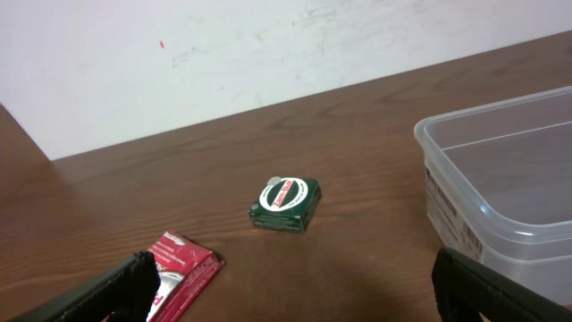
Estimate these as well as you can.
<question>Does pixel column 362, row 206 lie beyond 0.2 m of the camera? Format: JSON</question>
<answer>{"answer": true}</answer>
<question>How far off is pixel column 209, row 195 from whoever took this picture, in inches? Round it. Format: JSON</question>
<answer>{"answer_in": 16}</answer>
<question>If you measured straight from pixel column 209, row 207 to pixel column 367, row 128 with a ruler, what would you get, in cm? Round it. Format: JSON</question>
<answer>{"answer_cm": 26}</answer>
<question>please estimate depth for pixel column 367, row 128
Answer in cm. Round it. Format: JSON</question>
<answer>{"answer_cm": 45}</answer>
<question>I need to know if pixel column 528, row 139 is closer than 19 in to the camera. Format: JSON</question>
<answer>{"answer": true}</answer>
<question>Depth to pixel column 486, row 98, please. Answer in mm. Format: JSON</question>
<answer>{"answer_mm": 436}</answer>
